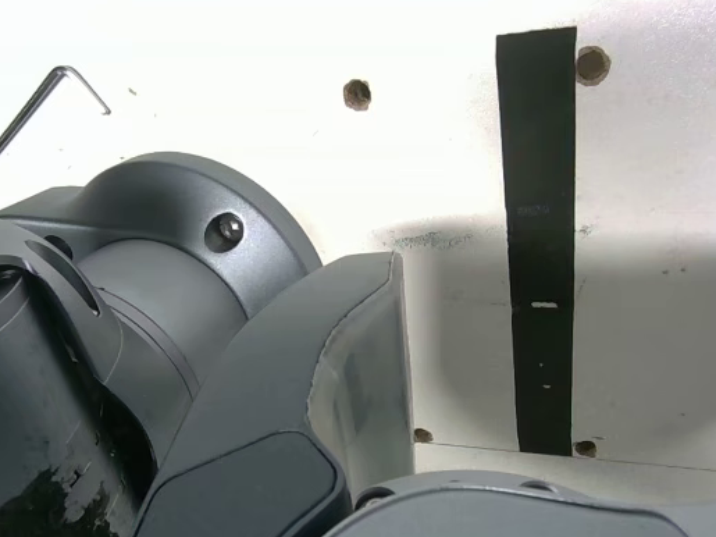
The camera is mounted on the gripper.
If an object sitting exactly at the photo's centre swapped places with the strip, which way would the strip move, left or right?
Left.

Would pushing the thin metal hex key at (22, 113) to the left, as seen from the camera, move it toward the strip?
No.

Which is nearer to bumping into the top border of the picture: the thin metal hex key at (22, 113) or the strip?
The thin metal hex key.

